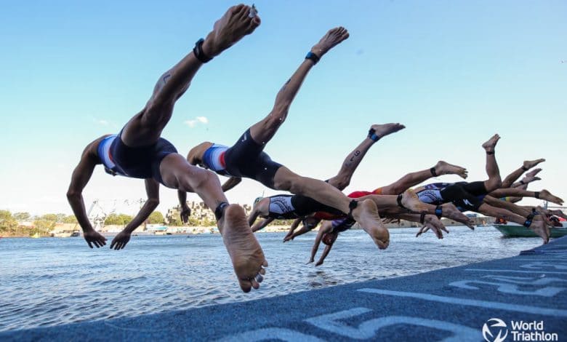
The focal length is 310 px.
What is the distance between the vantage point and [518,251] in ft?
33.5

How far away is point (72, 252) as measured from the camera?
20.3 m

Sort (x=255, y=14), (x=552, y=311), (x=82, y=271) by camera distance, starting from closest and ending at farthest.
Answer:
(x=552, y=311) < (x=255, y=14) < (x=82, y=271)

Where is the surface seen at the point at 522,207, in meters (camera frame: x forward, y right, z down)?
(8.04, 6.10, 0.92)

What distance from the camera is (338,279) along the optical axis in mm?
5551

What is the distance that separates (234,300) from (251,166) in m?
1.79

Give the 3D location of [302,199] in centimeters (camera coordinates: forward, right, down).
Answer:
(513, 30, 47)

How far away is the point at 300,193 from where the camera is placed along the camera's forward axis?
3.65 metres

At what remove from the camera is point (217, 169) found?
4359mm

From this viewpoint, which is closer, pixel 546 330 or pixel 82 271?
pixel 546 330

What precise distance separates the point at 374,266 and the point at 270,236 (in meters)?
43.9

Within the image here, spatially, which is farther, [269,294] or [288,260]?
[288,260]

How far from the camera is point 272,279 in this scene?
5832mm

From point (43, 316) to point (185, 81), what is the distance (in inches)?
152

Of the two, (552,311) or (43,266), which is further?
(43,266)

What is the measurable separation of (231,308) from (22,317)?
3793mm

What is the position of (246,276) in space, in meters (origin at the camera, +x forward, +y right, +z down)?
(2.21, -0.26, 0.74)

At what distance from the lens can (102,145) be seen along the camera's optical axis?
348 cm

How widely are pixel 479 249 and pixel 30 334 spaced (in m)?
13.0

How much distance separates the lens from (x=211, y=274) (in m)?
7.04

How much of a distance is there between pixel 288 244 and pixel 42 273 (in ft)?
51.6

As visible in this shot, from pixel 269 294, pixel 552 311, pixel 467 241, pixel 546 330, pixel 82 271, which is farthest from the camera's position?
pixel 467 241

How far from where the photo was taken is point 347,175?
18.3 feet
